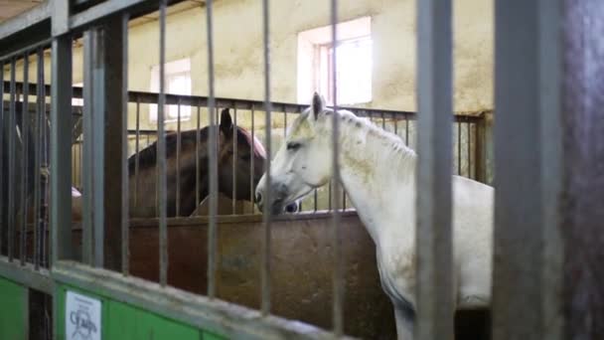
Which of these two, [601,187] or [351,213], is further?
[351,213]

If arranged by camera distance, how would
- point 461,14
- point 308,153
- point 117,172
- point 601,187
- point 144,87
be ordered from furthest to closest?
point 144,87 > point 461,14 > point 308,153 > point 117,172 > point 601,187

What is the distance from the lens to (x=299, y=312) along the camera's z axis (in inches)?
106

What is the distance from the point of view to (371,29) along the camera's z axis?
4.39m

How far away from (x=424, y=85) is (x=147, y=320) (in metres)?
0.75

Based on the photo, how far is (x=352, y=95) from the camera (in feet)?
15.2

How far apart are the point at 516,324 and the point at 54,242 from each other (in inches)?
47.1

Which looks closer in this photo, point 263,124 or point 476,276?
point 476,276

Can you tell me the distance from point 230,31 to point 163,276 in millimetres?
4883

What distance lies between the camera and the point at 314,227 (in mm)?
2742

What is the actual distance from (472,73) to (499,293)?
3.41m

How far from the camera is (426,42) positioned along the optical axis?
0.64 metres

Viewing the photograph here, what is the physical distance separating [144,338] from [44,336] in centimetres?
68

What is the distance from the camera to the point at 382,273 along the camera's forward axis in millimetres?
2068

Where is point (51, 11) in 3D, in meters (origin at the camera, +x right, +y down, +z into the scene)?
(-0.66, -0.41, 1.42)

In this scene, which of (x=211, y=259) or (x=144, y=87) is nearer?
(x=211, y=259)

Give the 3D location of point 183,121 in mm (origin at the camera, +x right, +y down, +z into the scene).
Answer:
(-1368, -555, 6262)

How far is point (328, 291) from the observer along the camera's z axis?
2797 millimetres

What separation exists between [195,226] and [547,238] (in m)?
1.97

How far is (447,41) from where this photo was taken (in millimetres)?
651

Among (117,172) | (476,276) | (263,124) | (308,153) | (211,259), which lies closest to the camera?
(211,259)

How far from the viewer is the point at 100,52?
51.1 inches

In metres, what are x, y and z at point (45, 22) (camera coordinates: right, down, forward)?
(-0.71, -0.41, 1.49)
